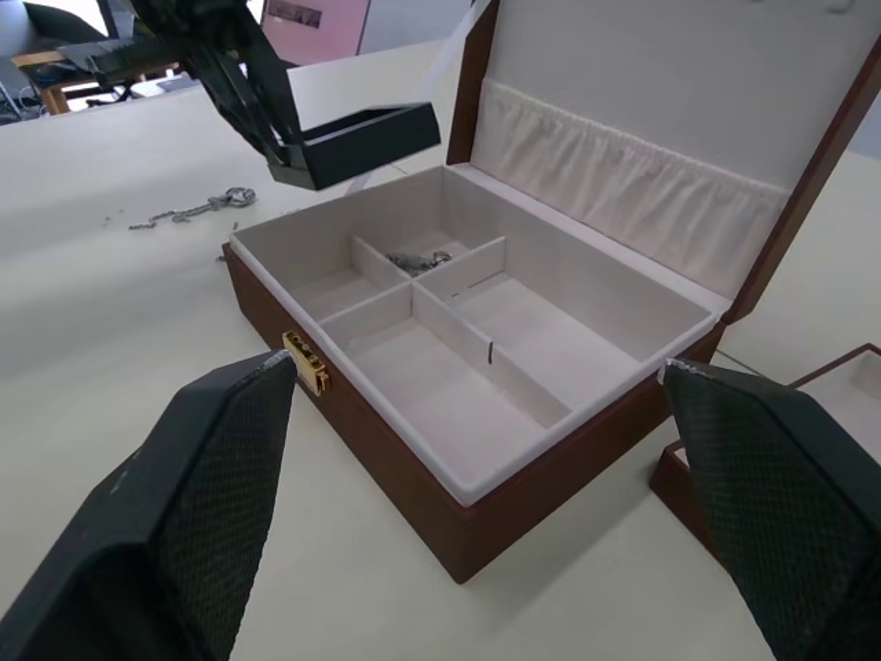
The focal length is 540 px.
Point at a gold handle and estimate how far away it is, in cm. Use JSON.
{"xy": [313, 372], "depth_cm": 24.9}
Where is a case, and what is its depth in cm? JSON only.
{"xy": [647, 148], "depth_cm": 29.1}
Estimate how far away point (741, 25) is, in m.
0.24
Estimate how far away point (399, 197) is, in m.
0.38
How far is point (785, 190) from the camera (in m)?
0.24
